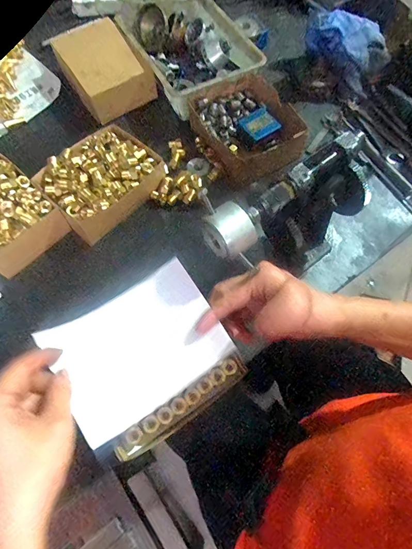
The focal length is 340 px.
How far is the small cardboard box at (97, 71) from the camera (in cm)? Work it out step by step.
Endpoints: (83, 24), (128, 112)
True size ~ 17.1 cm
Apparent size = sqrt((128 - 83)**2 + (112 - 24)**2) = 99 px
Depth = focal length * true size / apparent size = 340 * 17.1 / 99 = 58.7 cm
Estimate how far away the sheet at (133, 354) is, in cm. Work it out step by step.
Endpoints: (72, 415), (226, 332)
True size ~ 16.1 cm
Apparent size = sqrt((226 - 72)**2 + (415 - 332)**2) = 175 px
Depth = focal length * true size / apparent size = 340 * 16.1 / 175 = 31.3 cm
